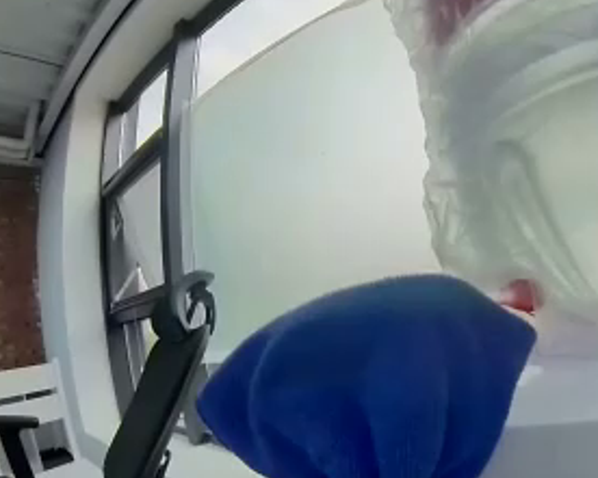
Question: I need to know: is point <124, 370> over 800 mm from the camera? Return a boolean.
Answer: True

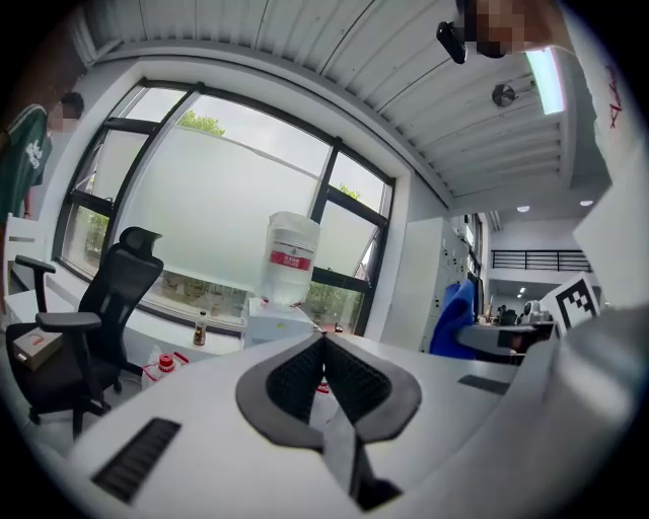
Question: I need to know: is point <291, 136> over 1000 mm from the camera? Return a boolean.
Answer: True

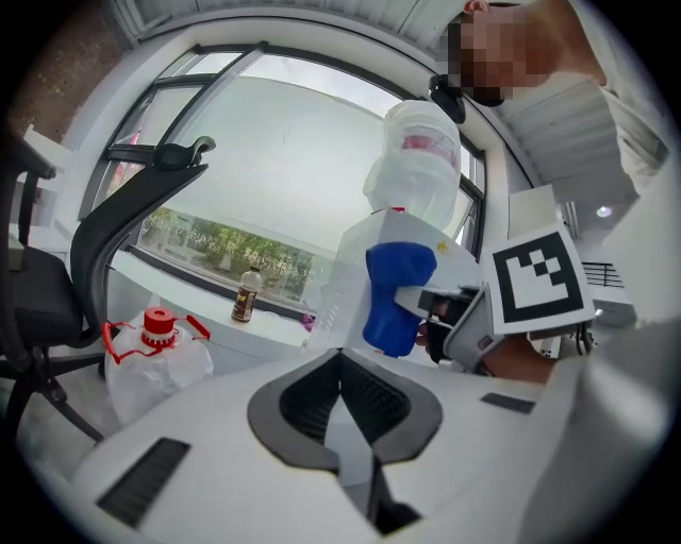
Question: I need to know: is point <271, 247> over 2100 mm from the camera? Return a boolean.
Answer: False

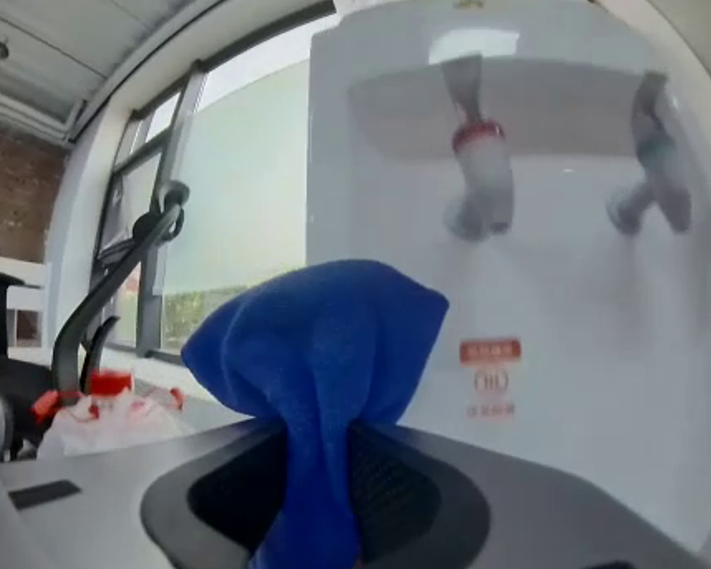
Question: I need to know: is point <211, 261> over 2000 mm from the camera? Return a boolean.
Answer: False

